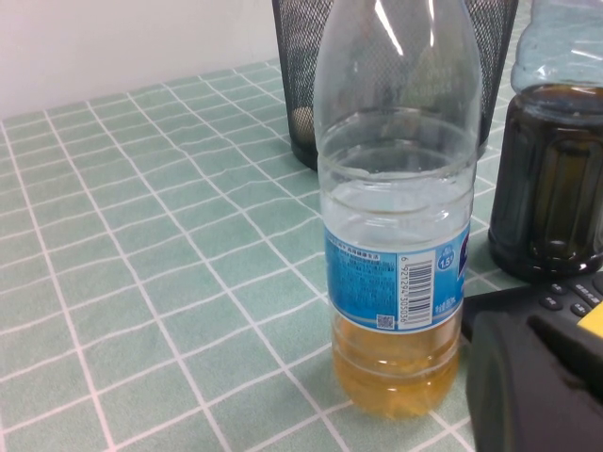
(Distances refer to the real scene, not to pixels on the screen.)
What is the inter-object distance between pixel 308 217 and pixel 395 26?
9.35 inches

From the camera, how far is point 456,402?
274mm

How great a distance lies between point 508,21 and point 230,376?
1.085 ft

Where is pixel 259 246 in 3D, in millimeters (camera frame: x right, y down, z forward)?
(-27, 9, 397)

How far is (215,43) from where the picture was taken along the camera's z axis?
0.727 meters

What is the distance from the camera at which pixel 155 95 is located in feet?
2.210

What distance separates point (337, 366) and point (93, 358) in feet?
0.454

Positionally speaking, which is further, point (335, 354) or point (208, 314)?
point (208, 314)

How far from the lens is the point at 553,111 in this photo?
308mm

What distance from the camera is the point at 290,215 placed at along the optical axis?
1.404 feet

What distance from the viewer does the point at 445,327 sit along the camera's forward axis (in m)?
0.245

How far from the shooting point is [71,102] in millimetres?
669

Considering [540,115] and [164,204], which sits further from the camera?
[164,204]

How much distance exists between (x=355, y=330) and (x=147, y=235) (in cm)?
22.1

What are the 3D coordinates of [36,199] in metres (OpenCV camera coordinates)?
(-0.217, -0.029, 0.476)

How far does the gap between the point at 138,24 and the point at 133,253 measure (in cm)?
38.1

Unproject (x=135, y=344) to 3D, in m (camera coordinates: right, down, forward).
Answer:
(-0.092, 0.063, 0.324)

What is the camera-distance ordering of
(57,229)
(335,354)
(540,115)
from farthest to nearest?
(57,229), (540,115), (335,354)

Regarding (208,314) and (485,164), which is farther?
(485,164)

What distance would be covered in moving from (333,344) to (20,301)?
212 millimetres

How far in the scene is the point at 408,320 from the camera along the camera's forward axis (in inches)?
9.29

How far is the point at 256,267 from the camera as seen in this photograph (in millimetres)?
375

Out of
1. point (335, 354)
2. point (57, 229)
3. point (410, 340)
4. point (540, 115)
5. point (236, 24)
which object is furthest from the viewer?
point (236, 24)
